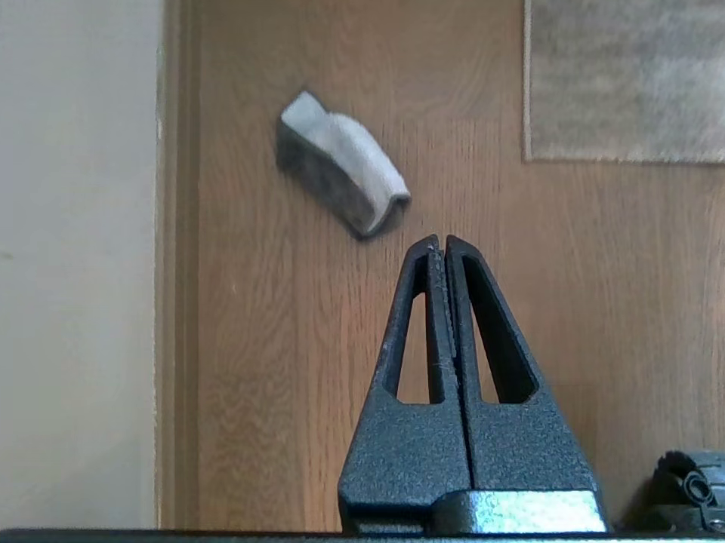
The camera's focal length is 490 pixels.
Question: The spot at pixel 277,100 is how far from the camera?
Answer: 61cm

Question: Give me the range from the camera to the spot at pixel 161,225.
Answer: 54cm

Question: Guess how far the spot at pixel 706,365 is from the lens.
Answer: 57cm

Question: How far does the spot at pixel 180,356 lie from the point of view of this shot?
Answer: 57cm

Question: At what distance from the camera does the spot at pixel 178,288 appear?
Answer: 57cm

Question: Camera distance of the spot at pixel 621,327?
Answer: 58cm

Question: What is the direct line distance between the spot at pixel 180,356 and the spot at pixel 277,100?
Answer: 32cm

